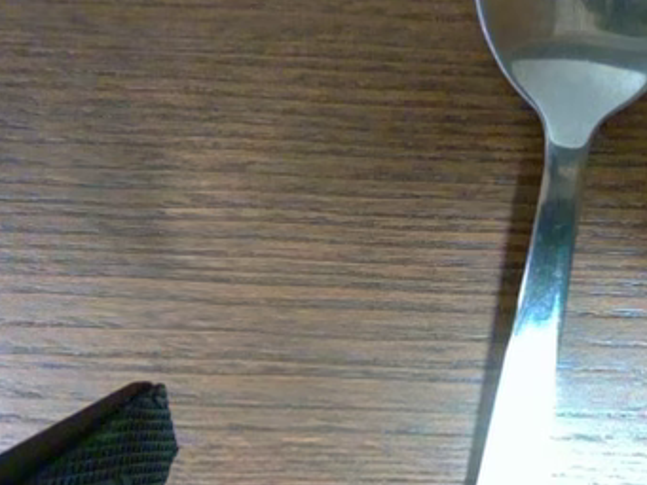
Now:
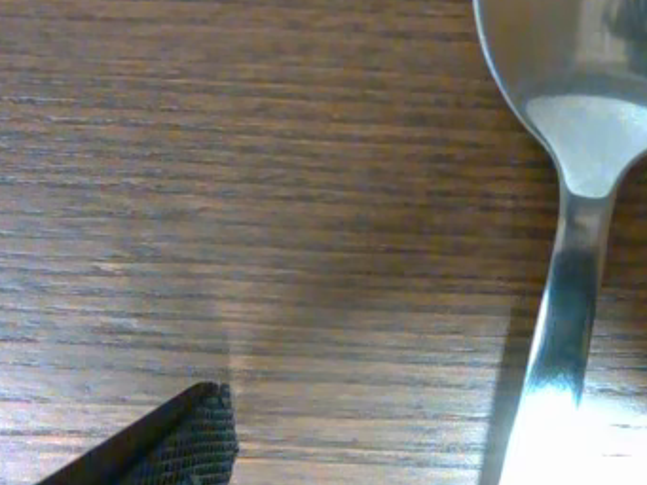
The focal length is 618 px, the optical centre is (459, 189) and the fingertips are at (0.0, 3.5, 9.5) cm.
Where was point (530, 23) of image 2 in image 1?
out of view
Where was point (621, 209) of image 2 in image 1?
[596, 159]
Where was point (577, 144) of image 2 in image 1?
[558, 102]
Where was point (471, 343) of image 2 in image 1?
[474, 274]
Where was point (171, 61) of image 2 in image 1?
[227, 39]
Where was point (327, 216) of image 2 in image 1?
[354, 167]
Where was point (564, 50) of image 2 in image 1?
[547, 22]
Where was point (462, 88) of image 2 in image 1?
[464, 59]
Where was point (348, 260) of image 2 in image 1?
[370, 204]
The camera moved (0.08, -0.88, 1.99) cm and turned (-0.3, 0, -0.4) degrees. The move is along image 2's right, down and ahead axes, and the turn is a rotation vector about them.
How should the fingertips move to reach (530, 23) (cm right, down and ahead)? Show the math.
In image 1: out of view, so can't triangulate
Estimated depth ≈ 8.0 cm
Right of the camera = (x − centre x) × depth / focal length = (530 − 459) × 8.0 / 618 = 0.9 cm
Down from the camera = (y − centre y) × depth / focal length = (23 − 189) × 8.0 / 618 = -2.1 cm
Offset = (right, down, depth) − fingertips = (0.9, -2.1, 8.0) − (0.0, 3.5, 9.5) = (0.9, -5.6, -1.5) cm
Between the fingers? no
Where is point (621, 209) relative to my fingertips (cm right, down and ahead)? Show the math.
In image 1: (596, 159)
Lens distortion: small
With the camera's turn undone = (596, 159) rotated by (0.3, 0, 0.4) degrees = (596, 157)
Disparity in y = 157 − 209 = -52 px
Pixels from centre = 157 − 189 = -32 px
Depth = (focal length × move down − pixels from centre × move ahead) / disparity = (618 × (-0.88) − (-32) × 1.99) / (-52) = (-543.84 − (-63.68)) / (-52) = -480.16 / (-52) = 9.2 cm
Right of the camera = (x − centre x) × depth / focal length = (621 − 459) × 9.2 / 618 = 2.4 cm
Down from the camera = (y − centre y) × depth / focal length = (209 − 189) × 9.2 / 618 = 0.3 cm
Offset = (right, down, depth) − fingertips = (2.4, 0.3, 9.2) − (0.0, 3.5, 9.5) = (2.4, -3.2, -0.3) cm
Between the fingers? no
